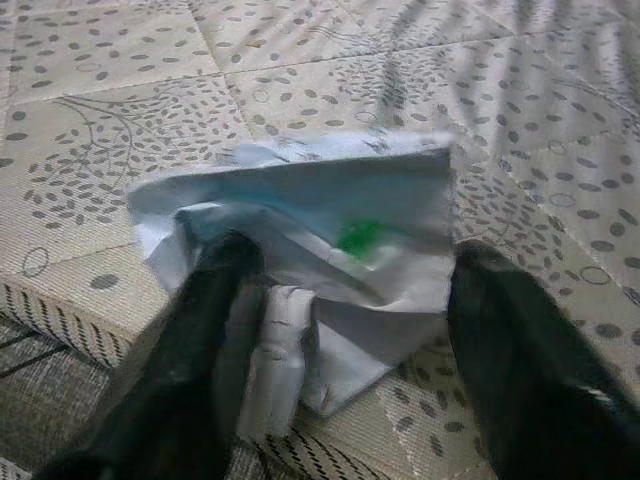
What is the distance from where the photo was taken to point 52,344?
120 mm

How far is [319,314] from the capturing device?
10.5 cm

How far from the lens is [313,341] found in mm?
103

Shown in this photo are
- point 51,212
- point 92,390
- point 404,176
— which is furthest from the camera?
point 51,212

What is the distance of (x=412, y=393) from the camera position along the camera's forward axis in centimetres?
11.0

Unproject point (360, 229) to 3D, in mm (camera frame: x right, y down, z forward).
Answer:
(10, -2, 95)

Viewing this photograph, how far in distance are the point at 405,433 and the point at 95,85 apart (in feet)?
0.675

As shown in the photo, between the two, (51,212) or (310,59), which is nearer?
(51,212)

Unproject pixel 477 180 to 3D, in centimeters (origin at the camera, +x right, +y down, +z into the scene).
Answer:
(6.8, -2.4, 17.2)

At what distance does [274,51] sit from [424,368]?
0.635 feet

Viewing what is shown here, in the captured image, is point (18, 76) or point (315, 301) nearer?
point (315, 301)

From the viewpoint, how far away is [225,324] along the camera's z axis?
0.068 meters

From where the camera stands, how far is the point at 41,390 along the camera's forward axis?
0.391 feet

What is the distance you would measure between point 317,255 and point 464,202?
90mm

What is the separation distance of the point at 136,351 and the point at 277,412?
4.6cm

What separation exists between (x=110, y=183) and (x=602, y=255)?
189 millimetres

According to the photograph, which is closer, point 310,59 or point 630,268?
point 630,268

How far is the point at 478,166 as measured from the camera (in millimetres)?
178

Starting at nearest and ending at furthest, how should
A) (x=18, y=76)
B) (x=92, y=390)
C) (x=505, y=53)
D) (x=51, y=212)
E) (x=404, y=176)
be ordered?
(x=404, y=176) < (x=92, y=390) < (x=51, y=212) < (x=18, y=76) < (x=505, y=53)

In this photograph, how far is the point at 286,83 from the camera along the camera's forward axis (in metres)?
0.211

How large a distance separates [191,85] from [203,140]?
4.6 cm

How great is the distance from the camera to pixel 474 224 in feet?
0.512

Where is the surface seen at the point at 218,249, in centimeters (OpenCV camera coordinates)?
(-2.2, 0.3, 9.0)
